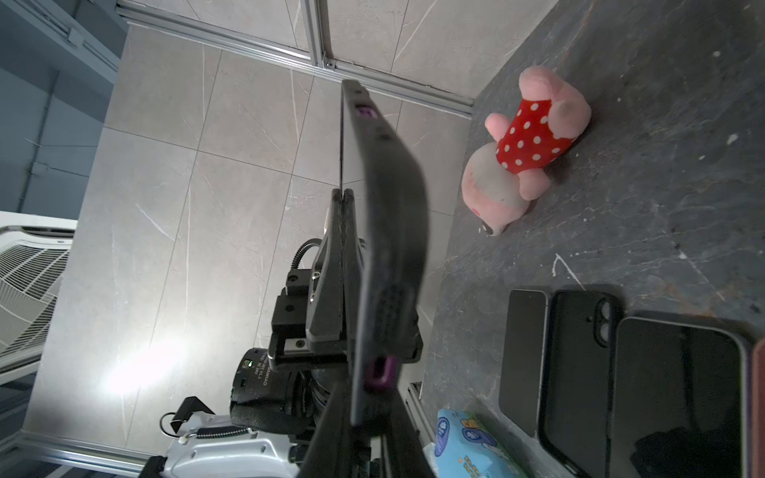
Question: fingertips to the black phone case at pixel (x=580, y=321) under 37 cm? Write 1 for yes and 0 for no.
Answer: 1

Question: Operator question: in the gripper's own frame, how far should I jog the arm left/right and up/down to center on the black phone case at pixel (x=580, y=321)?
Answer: 20.6 cm to the right; 9.6 cm down

